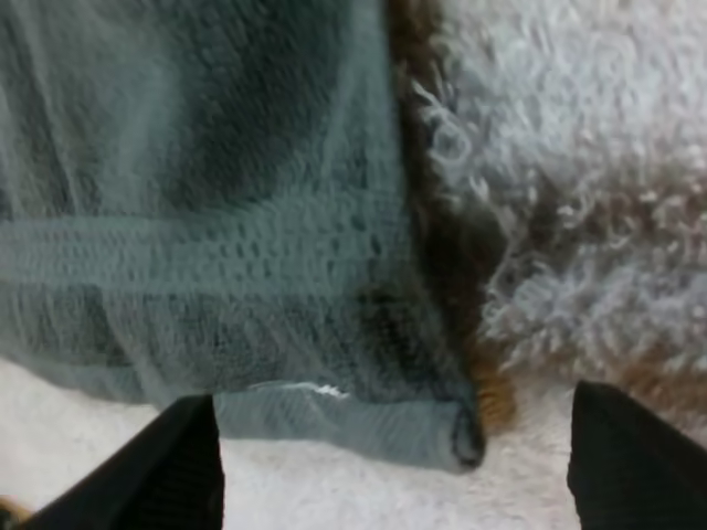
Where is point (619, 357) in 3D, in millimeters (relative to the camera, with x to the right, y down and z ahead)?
(46, 15, 122)

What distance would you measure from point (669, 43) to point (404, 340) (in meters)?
0.075

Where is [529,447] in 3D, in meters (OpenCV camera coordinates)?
(0.035, 0.036, 0.143)

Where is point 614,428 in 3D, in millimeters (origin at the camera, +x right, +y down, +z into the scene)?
(35, 21, 94)

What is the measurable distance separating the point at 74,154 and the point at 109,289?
0.145 ft

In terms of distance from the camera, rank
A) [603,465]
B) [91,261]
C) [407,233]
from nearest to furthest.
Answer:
[603,465]
[407,233]
[91,261]

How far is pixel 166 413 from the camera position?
0.099 meters

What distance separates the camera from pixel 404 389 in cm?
15.2

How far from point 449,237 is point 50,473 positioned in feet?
0.968

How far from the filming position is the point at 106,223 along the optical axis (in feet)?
0.687

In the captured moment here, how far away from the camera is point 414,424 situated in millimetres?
154

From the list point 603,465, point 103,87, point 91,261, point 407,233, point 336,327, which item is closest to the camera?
point 603,465

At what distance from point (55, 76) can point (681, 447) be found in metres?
0.199

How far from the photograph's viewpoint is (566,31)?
0.109m

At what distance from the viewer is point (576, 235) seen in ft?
0.391

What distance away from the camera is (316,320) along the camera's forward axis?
6.27 inches

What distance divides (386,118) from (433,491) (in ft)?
0.305

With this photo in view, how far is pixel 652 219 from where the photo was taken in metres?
0.110

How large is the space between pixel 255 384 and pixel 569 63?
12.1cm

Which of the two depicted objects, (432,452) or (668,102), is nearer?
(668,102)

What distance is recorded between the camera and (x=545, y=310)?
0.128m

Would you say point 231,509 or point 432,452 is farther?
point 231,509

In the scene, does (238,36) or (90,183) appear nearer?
(238,36)
